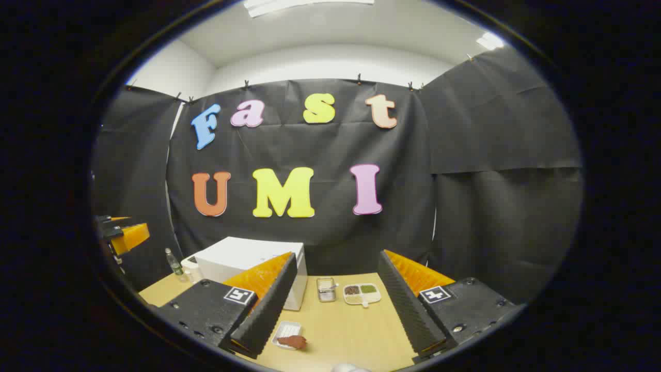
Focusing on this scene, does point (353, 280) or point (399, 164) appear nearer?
point (353, 280)

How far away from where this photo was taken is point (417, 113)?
939 millimetres

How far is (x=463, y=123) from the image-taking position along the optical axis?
618mm

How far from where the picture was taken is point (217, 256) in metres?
0.49

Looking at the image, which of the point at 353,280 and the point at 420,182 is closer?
the point at 353,280

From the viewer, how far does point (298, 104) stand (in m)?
0.93

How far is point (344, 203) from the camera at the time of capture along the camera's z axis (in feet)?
3.02

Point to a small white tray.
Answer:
[285,330]

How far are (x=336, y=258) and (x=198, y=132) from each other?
1386mm

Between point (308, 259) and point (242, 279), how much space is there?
0.92 m

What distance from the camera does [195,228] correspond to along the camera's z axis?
2.731ft

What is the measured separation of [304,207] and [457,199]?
879 mm

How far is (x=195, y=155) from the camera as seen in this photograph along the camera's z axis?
841 mm

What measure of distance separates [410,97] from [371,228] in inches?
42.35

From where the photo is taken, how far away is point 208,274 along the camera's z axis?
44.8 centimetres

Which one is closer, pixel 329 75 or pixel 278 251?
pixel 278 251

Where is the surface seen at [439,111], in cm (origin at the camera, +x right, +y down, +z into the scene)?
(68.1, -56.7, 78.8)

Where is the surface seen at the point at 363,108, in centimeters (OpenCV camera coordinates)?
(20.1, -59.8, 94.7)
